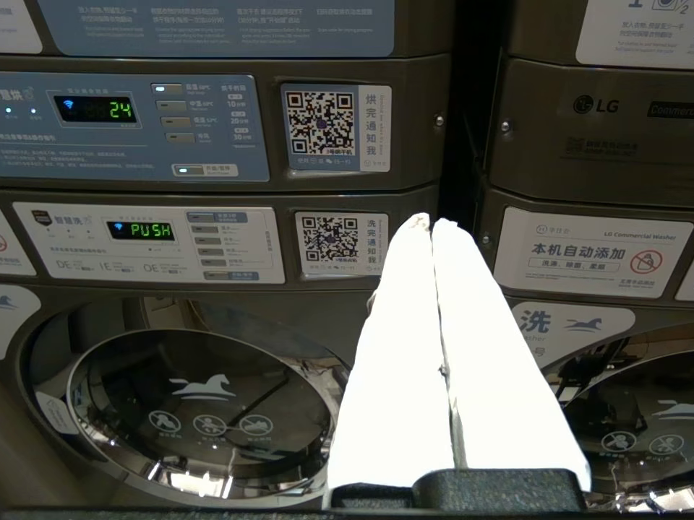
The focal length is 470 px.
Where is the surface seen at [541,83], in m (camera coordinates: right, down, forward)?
(0.169, -0.154, 0.401)

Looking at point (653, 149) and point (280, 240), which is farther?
point (280, 240)

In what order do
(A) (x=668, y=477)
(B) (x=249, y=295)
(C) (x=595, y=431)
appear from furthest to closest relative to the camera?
1. (A) (x=668, y=477)
2. (C) (x=595, y=431)
3. (B) (x=249, y=295)

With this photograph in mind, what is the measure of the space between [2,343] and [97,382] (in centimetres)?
13.3

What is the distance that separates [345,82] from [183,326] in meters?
0.389

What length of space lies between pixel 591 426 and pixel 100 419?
0.789 metres

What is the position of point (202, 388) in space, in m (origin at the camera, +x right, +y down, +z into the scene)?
(-0.215, 0.194, 0.731)

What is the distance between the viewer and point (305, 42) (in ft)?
1.313

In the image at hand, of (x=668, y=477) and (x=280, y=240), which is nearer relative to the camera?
(x=280, y=240)

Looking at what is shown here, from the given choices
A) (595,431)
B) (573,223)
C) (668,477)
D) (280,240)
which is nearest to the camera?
(573,223)

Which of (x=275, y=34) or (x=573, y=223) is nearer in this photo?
(x=275, y=34)

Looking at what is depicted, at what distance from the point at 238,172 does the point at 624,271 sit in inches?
16.64

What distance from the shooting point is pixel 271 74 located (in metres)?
0.417

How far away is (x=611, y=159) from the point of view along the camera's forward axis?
1.395ft

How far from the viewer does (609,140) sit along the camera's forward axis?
414 mm

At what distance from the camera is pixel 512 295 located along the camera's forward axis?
0.547 meters

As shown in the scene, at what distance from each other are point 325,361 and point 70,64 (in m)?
0.436

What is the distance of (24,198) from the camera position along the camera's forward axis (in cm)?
52.7

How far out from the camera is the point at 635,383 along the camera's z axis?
24.82 inches

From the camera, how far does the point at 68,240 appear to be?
0.554 metres

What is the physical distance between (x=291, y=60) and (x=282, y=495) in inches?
29.90

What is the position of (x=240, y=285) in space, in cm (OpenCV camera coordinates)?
(-12.4, 3.0, 57.0)

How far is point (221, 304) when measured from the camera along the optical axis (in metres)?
0.594
